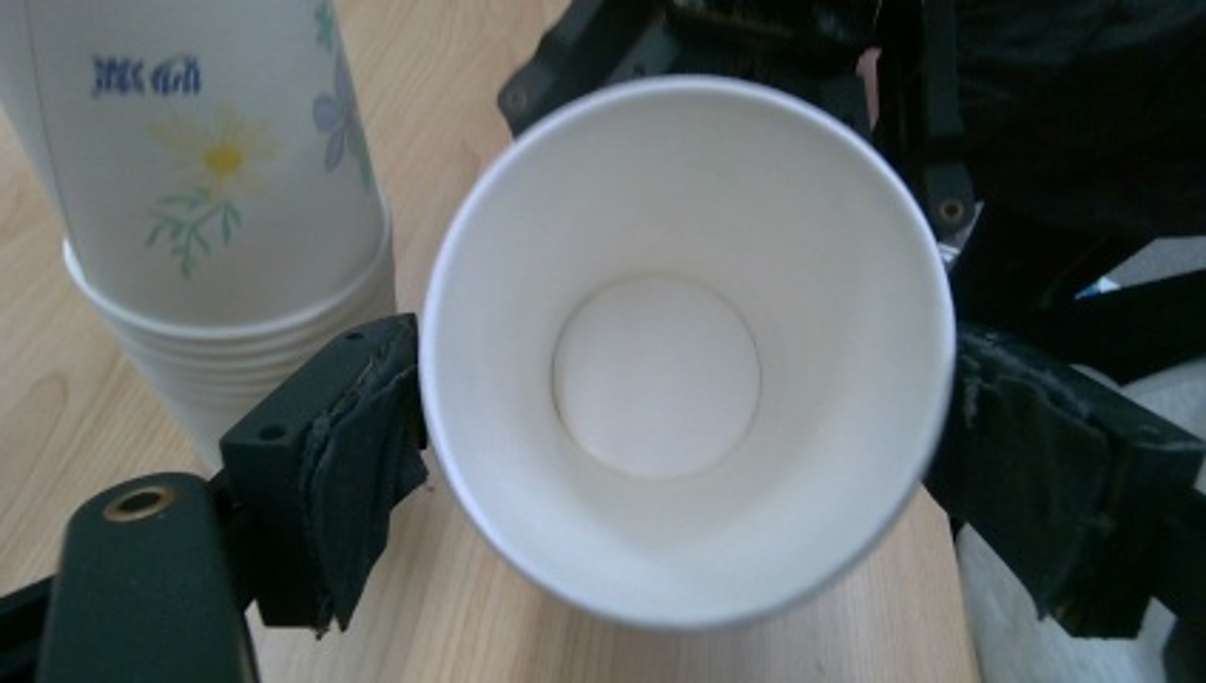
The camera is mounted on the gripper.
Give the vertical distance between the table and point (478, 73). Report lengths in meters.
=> 0.000
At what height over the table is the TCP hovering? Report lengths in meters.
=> 0.132
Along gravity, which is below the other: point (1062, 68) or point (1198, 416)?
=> point (1198, 416)
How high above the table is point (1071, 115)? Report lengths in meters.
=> 0.121
